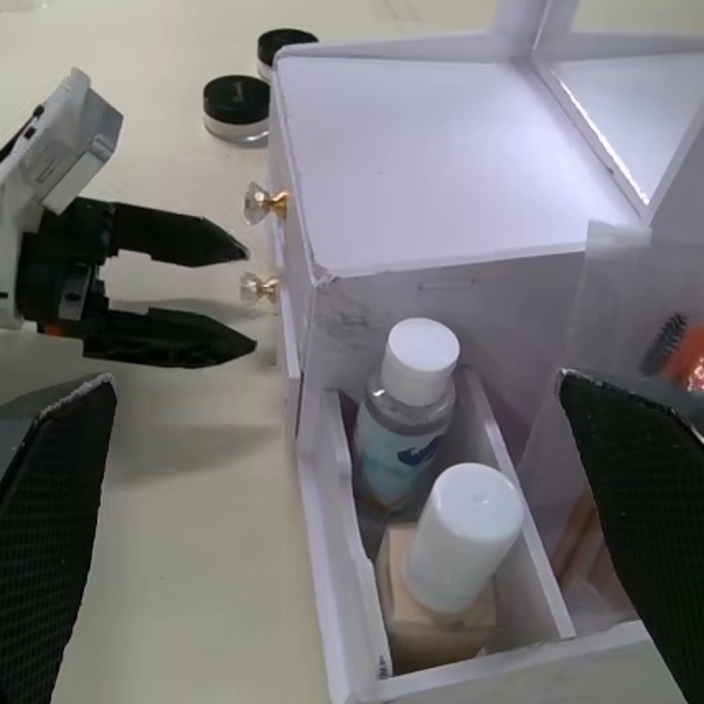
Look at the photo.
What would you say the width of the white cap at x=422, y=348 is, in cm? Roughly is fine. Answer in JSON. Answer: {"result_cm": 2}
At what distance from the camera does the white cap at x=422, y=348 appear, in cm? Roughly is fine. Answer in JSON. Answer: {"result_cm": 20}
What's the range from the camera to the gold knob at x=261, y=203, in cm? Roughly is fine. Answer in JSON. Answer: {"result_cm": 29}
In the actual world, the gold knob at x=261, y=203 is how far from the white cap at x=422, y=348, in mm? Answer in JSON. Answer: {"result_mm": 120}
